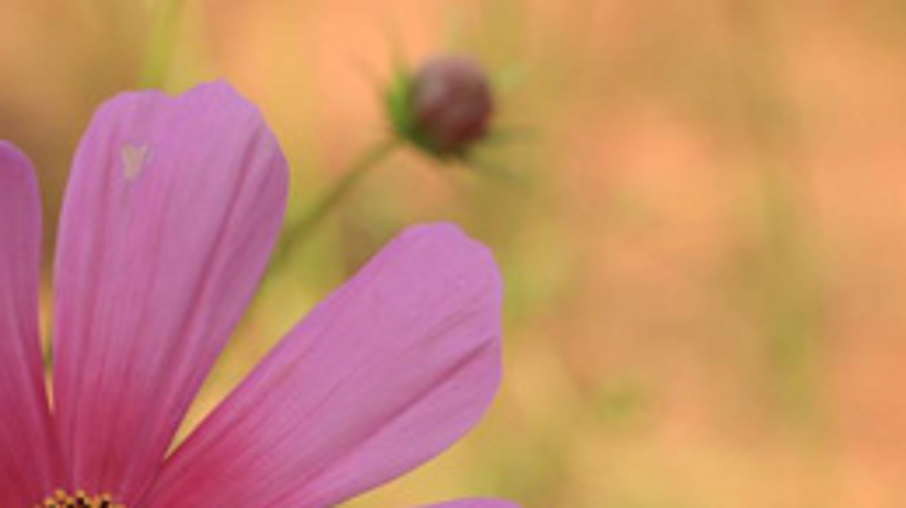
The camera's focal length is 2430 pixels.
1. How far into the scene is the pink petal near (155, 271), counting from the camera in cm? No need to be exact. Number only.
19
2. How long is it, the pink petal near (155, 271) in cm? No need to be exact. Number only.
3
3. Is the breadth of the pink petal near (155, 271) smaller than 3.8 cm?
yes
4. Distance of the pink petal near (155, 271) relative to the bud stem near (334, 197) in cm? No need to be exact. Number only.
2
